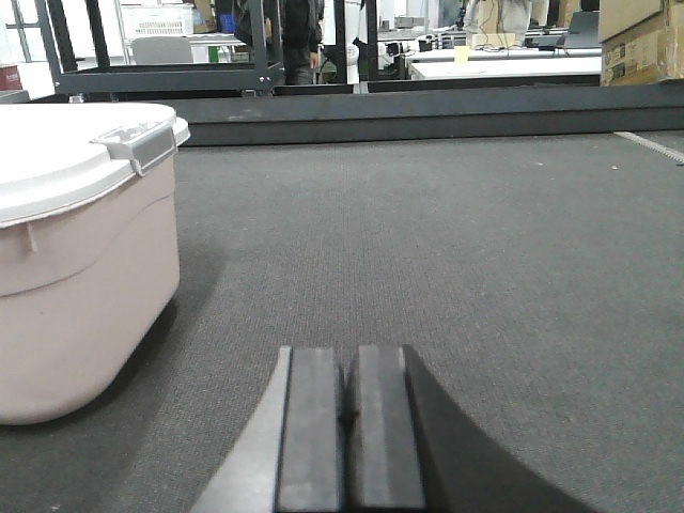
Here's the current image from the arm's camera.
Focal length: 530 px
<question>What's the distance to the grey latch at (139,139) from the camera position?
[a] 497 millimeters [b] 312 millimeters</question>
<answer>b</answer>
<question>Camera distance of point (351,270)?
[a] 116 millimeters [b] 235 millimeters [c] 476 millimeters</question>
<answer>c</answer>
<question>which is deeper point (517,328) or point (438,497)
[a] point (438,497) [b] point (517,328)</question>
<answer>b</answer>
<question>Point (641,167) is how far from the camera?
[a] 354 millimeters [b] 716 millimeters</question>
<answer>b</answer>
